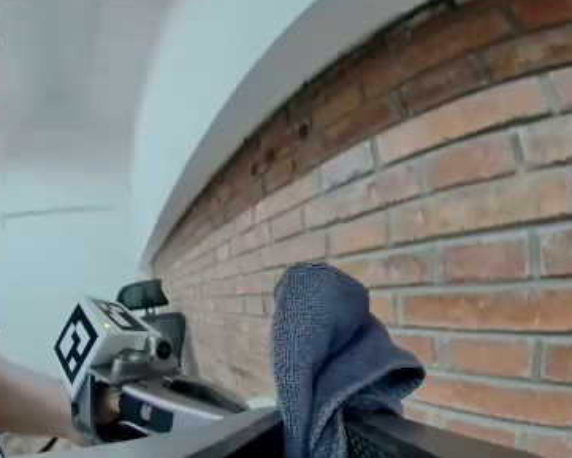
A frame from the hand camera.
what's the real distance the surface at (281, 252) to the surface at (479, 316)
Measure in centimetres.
40.5cm

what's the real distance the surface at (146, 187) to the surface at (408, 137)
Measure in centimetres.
138.5cm

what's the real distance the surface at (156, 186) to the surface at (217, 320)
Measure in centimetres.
65.3cm

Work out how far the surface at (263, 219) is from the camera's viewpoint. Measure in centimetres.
60.0cm

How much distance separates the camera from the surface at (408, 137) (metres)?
0.313m

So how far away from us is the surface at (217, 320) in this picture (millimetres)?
864mm

